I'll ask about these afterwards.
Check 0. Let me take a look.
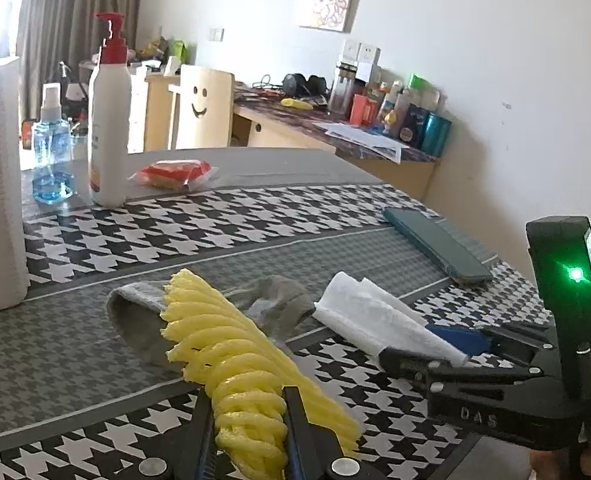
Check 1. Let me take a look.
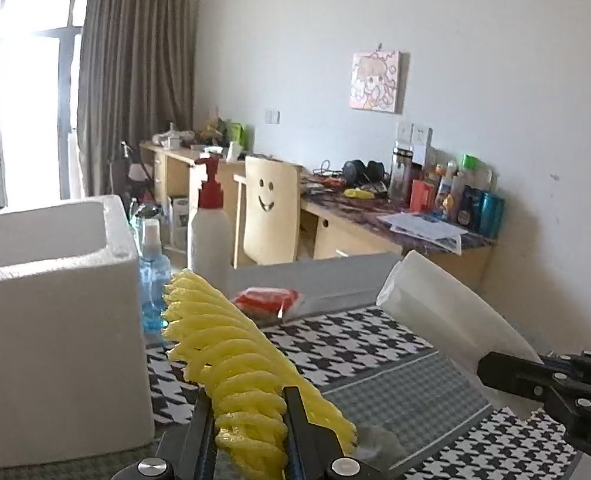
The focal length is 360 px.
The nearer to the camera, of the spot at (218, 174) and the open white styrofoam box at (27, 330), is the open white styrofoam box at (27, 330).
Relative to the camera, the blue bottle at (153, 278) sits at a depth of 37.1 centimetres.
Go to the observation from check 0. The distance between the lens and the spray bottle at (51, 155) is 30.3 centimetres.
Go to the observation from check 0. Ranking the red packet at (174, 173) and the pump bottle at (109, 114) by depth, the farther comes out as the red packet.
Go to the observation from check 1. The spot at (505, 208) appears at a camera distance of 114.3 centimetres.
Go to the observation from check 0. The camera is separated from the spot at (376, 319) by 23.8 centimetres.
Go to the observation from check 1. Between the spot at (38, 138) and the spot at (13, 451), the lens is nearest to the spot at (13, 451).
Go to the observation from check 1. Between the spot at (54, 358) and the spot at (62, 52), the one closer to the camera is the spot at (54, 358).
